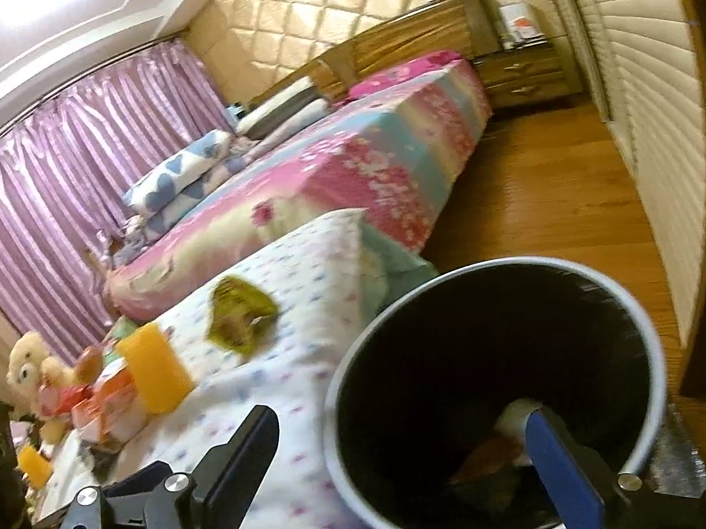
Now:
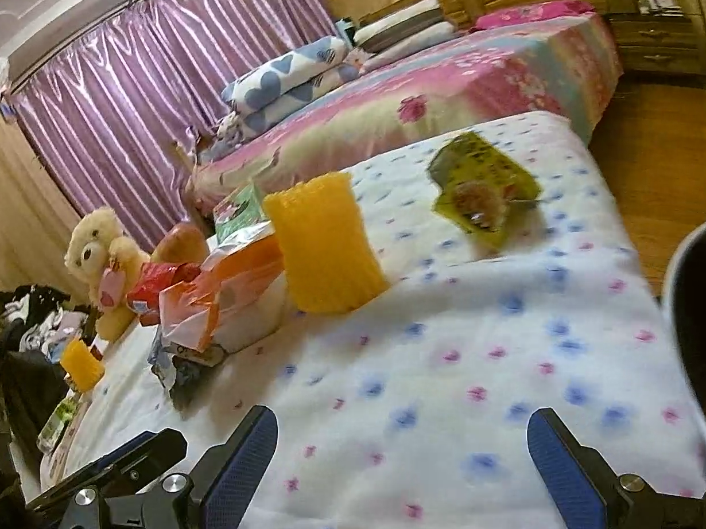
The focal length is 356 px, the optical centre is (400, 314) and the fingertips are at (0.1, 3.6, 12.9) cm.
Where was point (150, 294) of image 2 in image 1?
[69, 408]
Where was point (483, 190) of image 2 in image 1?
[230, 321]
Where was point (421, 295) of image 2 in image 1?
[201, 396]
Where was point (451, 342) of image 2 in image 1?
[214, 423]
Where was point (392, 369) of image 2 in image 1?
[190, 442]
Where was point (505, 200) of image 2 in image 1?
[246, 323]
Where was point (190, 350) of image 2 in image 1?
[99, 444]
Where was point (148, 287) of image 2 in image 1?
[68, 403]
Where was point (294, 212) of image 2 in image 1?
[131, 353]
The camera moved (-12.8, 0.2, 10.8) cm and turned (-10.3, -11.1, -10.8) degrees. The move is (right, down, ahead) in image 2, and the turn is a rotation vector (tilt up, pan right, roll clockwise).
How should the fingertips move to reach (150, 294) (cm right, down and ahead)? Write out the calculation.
Same point in image 1: (69, 408)
Lens distortion: too large to triangulate
Depth by eye ≈ 20.9 cm
Right of the camera ≈ -18.0 cm
Down from the camera ≈ -1.5 cm
Offset = (right, down, depth) - fingertips = (-18.0, -1.5, 20.9) - (0.1, 3.6, 12.9) = (-18.1, -5.1, 8.0) cm
Between the fingers? no
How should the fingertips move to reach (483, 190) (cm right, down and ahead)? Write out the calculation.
Same point in image 1: (230, 321)
Lens distortion: too large to triangulate
Depth by eye ≈ 19.0 cm
Right of the camera ≈ 4.8 cm
Down from the camera ≈ -7.1 cm
Offset = (right, down, depth) - fingertips = (4.8, -7.1, 19.0) - (0.1, 3.6, 12.9) = (4.7, -10.7, 6.1) cm
Between the fingers? no
